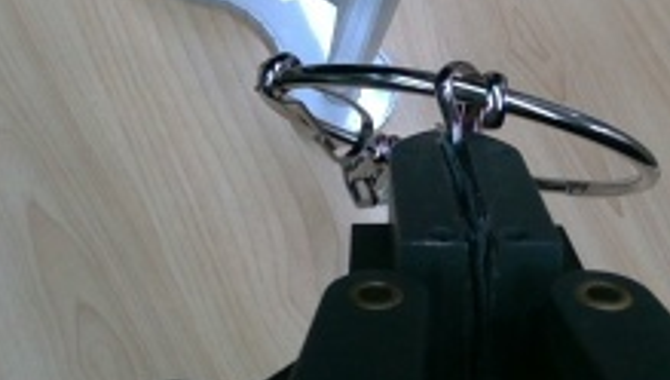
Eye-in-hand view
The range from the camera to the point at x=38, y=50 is 35 cm.
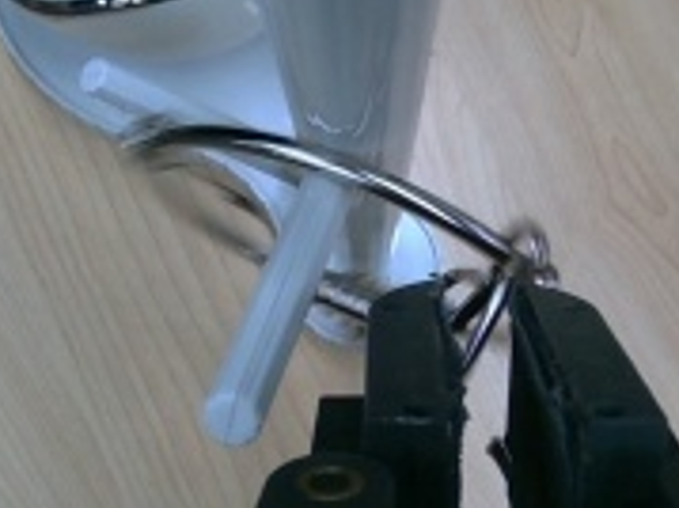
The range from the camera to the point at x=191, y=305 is 31 cm.
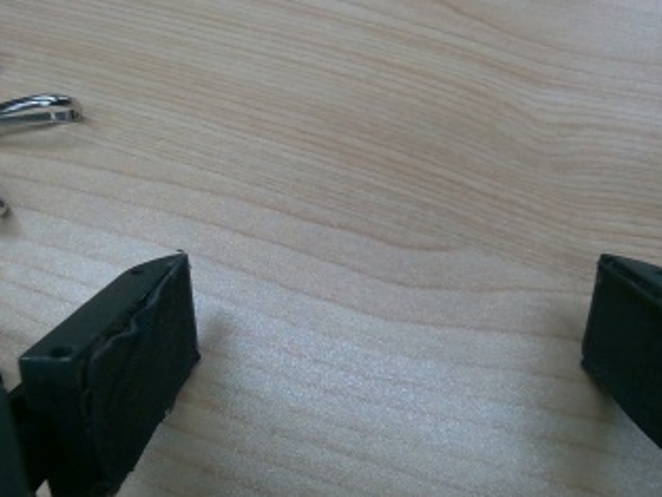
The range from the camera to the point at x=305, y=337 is 10 cm.
